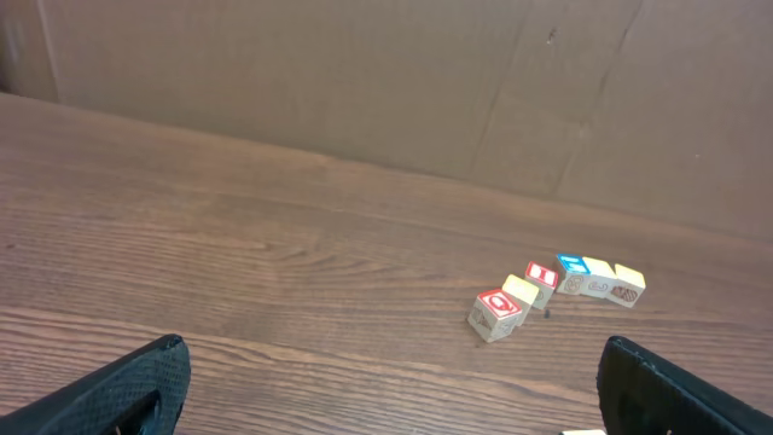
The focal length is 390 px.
Teleop here, how wide is the red-faced cube at (495, 313) so I can set the jaws? Tell me briefly.

The width across the red-faced cube at (495, 313) works out to 4.2cm.

Estimate the camera's range to the red-faced cube at (495, 313). Tell me briefly.

The camera sees the red-faced cube at (495, 313) at a depth of 32.3cm.

